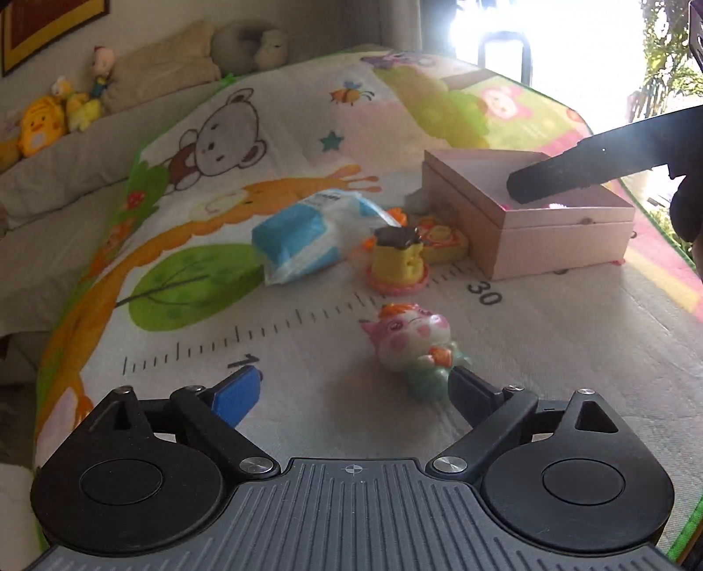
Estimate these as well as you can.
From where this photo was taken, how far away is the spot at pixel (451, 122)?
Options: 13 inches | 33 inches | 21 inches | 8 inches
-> 21 inches
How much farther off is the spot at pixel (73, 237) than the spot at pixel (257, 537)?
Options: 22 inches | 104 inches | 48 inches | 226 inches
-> 22 inches
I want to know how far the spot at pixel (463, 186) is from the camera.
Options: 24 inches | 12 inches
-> 12 inches
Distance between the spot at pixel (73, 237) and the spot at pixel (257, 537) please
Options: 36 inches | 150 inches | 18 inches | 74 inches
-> 36 inches
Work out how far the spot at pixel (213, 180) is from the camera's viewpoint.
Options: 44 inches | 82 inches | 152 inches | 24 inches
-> 24 inches
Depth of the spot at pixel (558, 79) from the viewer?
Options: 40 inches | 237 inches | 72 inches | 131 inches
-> 72 inches
